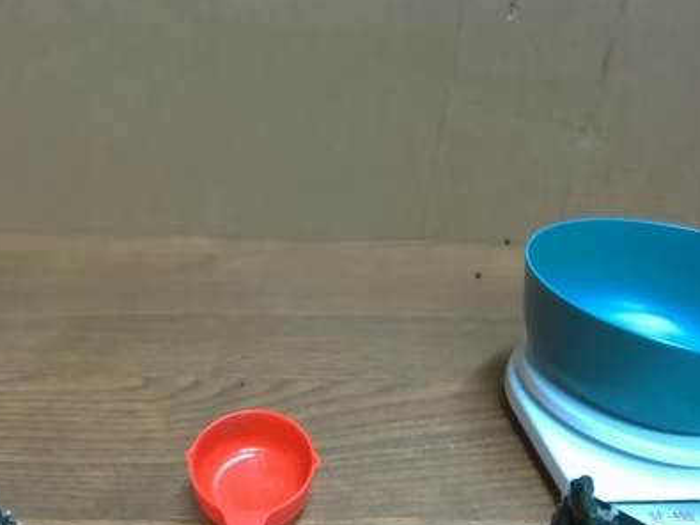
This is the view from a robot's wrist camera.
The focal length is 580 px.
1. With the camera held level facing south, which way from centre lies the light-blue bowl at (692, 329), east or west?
west
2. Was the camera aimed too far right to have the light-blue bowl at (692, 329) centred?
no
